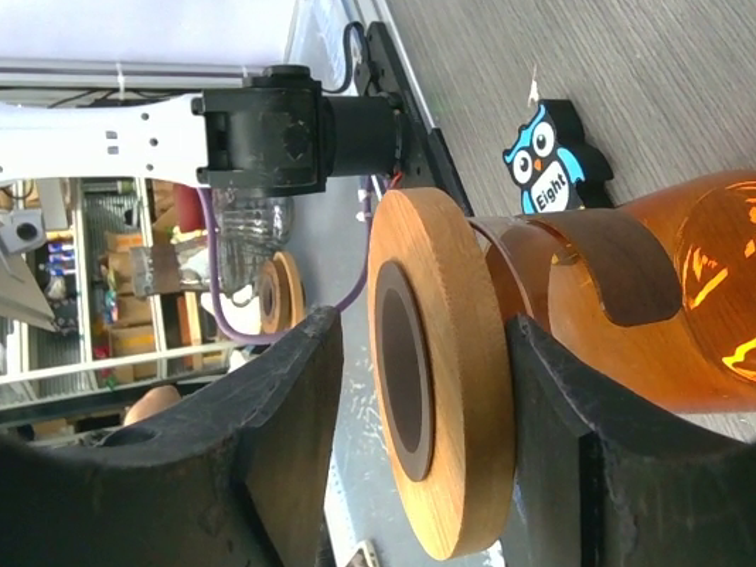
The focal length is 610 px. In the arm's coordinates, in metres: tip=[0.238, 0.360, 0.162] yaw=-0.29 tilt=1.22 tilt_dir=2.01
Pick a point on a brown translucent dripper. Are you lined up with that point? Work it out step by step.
Brown translucent dripper: at (709, 308)
Spot straight below the gripper: (421, 323)
Error right in the picture ≈ 0.017 m
Error up in the picture ≈ -0.002 m
Picture right, in the arm's axes = (cos(yaw), sin(yaw)) = (cos(-0.29), sin(-0.29)) = (0.958, -0.286)
Picture up, in the arm's axes = (-sin(yaw), cos(yaw)) = (0.286, 0.958)
Move = error right · picture right + error up · picture up = 0.017 · (0.958, -0.286) + (-0.002) · (0.286, 0.958) = (0.016, -0.007) m
New position = tip + move = (0.238, 0.360) + (0.016, -0.007) = (0.254, 0.353) m
Distance to move = √(0.016² + (-0.007)²) = 0.017 m
Lined up (within 0.02 m)? 0.017 < 0.02, so yes
